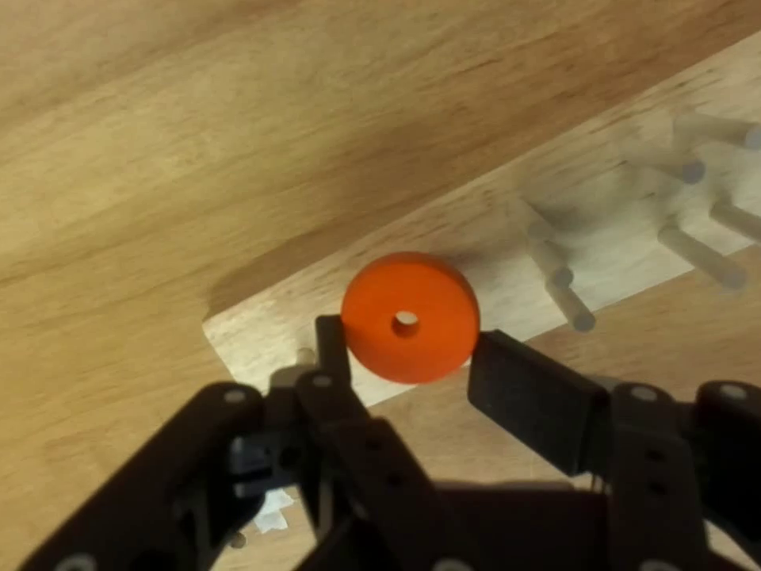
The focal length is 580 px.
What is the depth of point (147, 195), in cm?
19.7
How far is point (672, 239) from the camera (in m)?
0.17
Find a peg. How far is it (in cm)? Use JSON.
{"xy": [680, 243], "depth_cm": 16.3}
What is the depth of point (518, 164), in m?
0.17
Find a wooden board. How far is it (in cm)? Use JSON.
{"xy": [606, 201], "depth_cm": 16.6}
